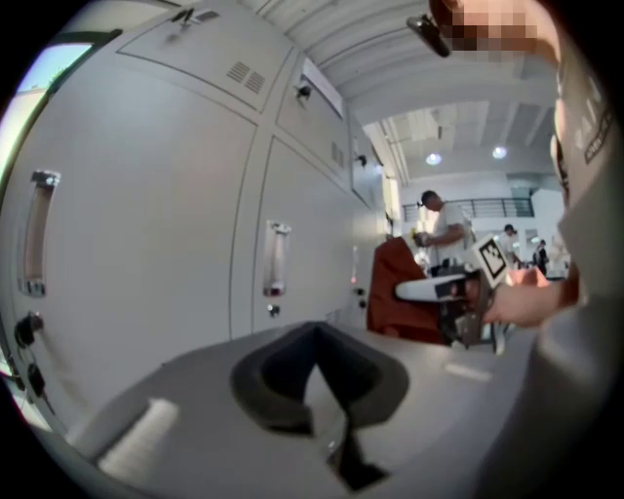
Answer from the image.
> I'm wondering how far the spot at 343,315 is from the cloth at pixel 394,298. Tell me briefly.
Close to 23.6 centimetres.
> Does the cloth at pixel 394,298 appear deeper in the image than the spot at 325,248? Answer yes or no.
No
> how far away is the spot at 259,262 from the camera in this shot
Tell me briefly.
Approximately 19.4 centimetres.
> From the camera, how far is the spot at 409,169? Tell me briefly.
The spot at 409,169 sits about 560.1 centimetres away.
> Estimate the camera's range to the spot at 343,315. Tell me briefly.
It's roughly 38.2 centimetres from the lens.
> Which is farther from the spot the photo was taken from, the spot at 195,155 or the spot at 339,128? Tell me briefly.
The spot at 339,128, by depth.
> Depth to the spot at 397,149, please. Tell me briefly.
It's about 449.9 centimetres away.
